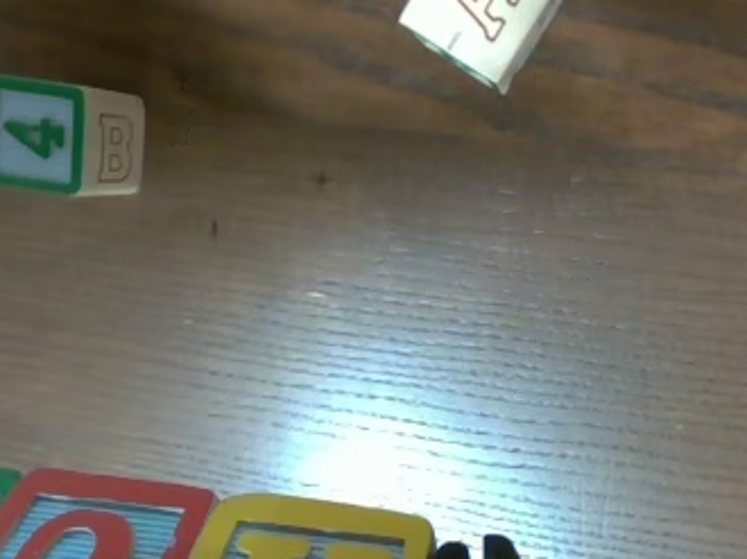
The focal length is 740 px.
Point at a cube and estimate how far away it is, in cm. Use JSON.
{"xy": [62, 127], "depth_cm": 19.6}
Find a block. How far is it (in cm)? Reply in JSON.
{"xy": [478, 14], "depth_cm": 17.7}
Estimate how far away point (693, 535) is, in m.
0.227
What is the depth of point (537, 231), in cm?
21.5
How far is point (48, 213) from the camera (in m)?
0.234
